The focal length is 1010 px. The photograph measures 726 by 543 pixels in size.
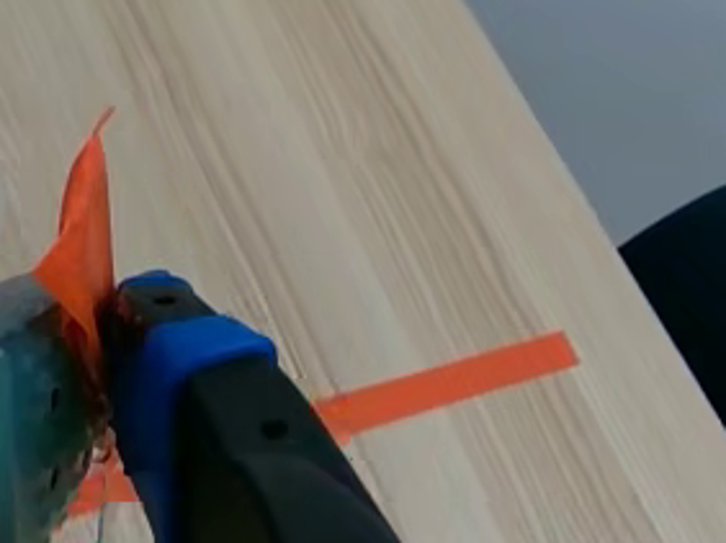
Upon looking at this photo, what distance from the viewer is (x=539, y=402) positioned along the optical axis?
530 millimetres

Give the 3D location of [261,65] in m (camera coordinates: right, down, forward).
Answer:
(-0.059, -0.117, 0.574)

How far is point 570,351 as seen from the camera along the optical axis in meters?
0.55

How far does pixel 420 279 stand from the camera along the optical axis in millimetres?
540

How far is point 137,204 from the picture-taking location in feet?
1.64

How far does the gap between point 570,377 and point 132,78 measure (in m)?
0.28

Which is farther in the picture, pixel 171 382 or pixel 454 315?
pixel 454 315

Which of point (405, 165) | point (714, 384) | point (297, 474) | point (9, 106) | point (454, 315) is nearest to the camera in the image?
point (297, 474)

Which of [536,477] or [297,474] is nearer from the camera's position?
[297,474]

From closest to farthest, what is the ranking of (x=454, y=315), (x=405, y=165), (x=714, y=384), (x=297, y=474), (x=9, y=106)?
1. (x=297, y=474)
2. (x=9, y=106)
3. (x=454, y=315)
4. (x=405, y=165)
5. (x=714, y=384)

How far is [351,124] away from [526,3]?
1.756ft

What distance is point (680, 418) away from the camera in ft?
1.83

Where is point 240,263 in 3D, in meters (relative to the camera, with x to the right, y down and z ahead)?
(-0.062, -0.004, 0.504)

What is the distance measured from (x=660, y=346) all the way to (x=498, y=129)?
153mm

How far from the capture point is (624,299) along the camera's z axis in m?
0.58

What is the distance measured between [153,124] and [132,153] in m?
0.02

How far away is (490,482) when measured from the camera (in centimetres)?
49.6

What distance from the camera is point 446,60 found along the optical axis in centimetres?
62.8

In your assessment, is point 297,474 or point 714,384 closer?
point 297,474

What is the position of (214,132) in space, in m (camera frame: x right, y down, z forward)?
(-0.080, -0.075, 0.539)

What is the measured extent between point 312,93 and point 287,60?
1.02 inches

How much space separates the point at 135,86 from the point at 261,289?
135 mm

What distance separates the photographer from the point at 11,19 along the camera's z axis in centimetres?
52.7
